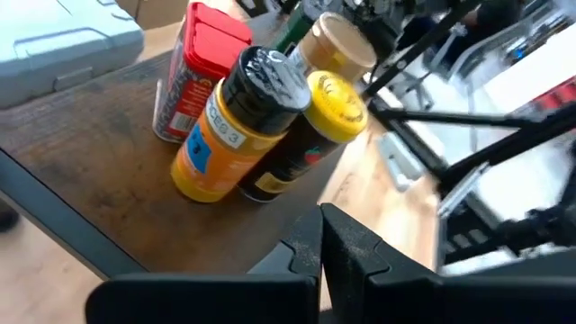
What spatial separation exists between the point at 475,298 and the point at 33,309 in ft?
0.975

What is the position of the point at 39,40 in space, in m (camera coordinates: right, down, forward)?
(-0.233, -0.115, 0.267)

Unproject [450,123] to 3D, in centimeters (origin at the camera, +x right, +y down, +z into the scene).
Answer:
(35.2, -8.9, 63.6)

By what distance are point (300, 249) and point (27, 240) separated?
0.275m

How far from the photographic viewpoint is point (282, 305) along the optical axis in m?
0.035

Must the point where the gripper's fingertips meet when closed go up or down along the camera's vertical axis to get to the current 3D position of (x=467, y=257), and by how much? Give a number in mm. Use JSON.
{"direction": "down", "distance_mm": 232}

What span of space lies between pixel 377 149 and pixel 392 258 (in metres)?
0.588

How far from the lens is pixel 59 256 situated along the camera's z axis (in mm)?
241

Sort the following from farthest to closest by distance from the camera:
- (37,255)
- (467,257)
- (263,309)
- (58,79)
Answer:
(467,257) > (58,79) > (37,255) > (263,309)

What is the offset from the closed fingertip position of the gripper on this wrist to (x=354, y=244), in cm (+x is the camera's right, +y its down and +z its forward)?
(0.6, 0.0, -3.9)

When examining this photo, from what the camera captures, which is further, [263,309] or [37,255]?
[37,255]

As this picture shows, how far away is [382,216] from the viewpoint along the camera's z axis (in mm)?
520

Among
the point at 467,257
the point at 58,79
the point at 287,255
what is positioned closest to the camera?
the point at 287,255

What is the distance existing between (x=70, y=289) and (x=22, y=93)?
187mm

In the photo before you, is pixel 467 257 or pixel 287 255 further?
pixel 467 257

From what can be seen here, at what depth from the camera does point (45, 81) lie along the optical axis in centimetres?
28.1

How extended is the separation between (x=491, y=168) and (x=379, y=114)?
0.273 metres

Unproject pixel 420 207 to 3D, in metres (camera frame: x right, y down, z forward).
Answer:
(0.275, 0.091, 0.610)

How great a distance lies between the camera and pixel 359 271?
0.060 meters

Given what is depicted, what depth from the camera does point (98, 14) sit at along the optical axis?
320mm

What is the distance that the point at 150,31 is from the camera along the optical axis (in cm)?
42.3

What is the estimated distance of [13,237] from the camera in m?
0.231

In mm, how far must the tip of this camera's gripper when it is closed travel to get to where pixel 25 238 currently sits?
260

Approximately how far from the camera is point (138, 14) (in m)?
0.387

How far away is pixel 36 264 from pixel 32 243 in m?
0.018

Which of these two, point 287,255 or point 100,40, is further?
point 100,40

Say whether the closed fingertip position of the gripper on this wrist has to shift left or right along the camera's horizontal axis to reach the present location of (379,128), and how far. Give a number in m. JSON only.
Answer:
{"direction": "right", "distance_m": 0.199}
